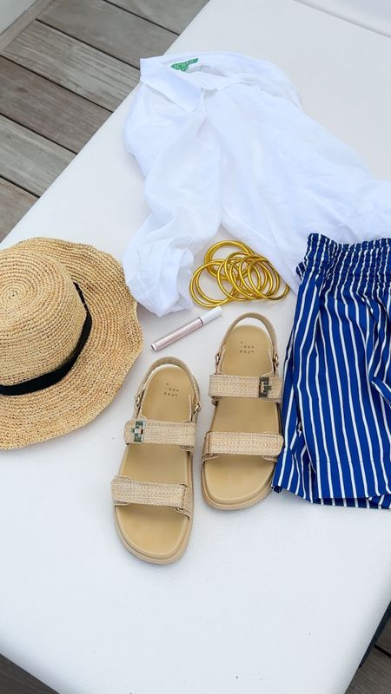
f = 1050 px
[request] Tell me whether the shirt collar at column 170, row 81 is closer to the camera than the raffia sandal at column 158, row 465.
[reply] No
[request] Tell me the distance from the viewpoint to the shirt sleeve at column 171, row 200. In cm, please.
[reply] ~150.4 cm
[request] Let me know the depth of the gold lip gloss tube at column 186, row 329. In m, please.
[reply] ~1.465 m
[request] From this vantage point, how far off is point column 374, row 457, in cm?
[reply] ~134.6 cm
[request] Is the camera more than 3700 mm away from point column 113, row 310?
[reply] No
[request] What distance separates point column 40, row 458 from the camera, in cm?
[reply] ~139.9 cm
